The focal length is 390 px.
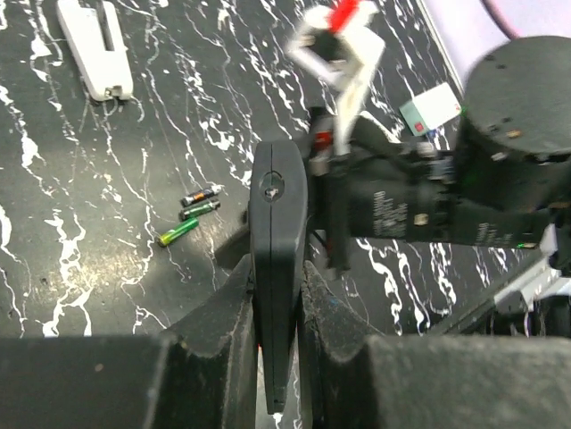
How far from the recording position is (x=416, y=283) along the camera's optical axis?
1.752 feet

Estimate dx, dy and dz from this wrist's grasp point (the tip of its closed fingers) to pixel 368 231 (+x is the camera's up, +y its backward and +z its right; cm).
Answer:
(0.9, -8.7, 5.4)

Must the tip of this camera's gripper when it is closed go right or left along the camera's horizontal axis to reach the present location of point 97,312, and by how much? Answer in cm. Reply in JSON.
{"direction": "left", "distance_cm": 16.1}

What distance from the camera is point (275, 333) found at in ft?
0.333

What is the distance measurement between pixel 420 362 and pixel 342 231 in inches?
7.79

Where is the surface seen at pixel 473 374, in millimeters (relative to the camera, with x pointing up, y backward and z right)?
(-13, -32, 16)

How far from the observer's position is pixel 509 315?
1.853 ft

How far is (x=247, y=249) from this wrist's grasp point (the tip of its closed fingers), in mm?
118

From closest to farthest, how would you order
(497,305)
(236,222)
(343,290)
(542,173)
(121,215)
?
(542,173), (121,215), (236,222), (343,290), (497,305)

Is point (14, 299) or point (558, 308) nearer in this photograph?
point (14, 299)

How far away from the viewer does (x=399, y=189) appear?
217 millimetres

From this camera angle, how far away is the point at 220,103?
460mm

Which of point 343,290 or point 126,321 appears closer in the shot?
point 126,321

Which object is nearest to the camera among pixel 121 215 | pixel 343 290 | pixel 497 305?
pixel 121 215

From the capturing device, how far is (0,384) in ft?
0.102

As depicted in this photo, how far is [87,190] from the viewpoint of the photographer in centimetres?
35.7

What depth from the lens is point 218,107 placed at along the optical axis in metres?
0.457

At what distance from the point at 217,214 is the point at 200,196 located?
28mm

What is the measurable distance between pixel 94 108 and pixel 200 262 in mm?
186

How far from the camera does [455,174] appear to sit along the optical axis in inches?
7.96

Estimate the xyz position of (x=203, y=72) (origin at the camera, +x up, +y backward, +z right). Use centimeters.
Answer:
(16.9, -46.0, -9.7)

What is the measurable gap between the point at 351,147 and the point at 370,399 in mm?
194

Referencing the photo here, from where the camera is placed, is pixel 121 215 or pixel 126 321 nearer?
pixel 126 321

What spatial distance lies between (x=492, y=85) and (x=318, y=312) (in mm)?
123

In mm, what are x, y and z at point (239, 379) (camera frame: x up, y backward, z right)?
(-29, -68, -8)

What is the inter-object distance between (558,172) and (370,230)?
0.102 metres

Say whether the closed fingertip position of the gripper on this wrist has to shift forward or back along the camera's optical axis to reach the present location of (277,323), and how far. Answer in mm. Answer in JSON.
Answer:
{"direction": "back", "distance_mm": 50}
